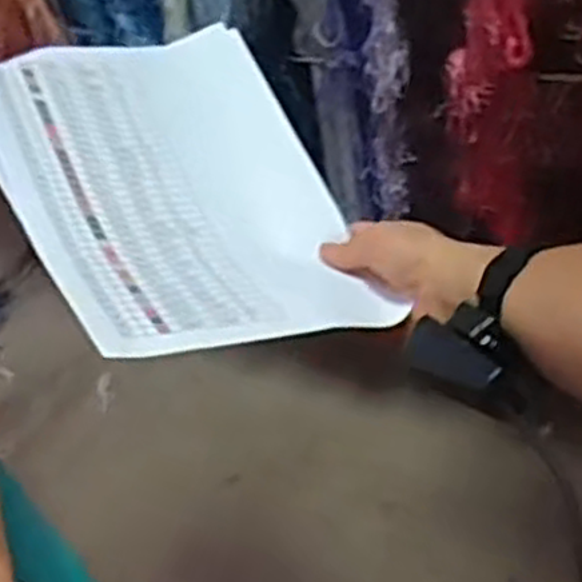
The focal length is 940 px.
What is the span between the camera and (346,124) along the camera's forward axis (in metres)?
1.21

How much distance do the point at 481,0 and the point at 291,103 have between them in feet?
1.06

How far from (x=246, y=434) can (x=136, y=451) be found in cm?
24.2

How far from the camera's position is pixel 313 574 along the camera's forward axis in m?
1.51

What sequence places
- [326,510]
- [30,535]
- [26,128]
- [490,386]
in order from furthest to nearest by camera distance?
[326,510]
[30,535]
[26,128]
[490,386]

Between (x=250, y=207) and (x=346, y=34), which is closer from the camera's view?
(x=250, y=207)

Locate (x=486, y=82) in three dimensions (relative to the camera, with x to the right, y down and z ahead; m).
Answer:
(0.216, -0.230, 1.028)

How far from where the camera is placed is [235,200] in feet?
2.13

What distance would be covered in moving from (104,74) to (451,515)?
112.3 cm

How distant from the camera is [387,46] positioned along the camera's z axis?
1.08 meters

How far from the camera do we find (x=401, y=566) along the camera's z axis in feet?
4.95

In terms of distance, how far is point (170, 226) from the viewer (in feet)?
1.99

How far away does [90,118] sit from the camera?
65.1 cm

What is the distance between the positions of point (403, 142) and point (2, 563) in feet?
2.73

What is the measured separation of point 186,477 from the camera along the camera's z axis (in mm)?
2118

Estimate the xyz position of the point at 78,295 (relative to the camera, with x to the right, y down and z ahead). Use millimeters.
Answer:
(-113, 2, 509)

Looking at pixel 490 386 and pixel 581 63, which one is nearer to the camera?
pixel 490 386

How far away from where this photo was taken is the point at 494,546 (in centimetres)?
150.6

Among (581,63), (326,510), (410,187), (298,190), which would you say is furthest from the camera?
(326,510)

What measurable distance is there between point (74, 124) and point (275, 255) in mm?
162

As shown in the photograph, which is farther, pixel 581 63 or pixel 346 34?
pixel 346 34

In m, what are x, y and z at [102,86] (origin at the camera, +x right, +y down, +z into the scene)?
(-0.134, -0.146, 0.677)

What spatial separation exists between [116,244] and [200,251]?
0.05 m
